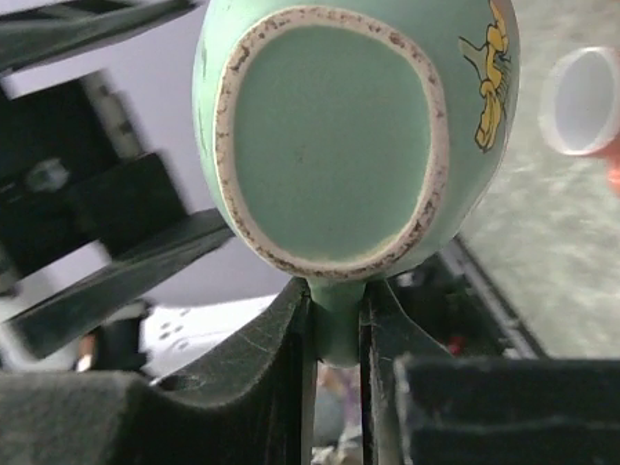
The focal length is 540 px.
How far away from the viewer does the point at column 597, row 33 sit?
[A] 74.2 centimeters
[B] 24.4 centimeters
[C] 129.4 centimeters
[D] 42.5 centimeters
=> D
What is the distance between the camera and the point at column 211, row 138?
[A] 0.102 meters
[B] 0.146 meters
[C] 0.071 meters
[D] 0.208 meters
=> A
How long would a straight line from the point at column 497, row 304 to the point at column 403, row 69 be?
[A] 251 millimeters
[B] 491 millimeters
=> B
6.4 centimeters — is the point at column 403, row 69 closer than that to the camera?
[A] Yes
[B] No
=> B
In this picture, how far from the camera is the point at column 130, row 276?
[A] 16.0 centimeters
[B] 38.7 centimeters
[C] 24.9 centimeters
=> C
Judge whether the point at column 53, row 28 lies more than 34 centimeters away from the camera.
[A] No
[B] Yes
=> A
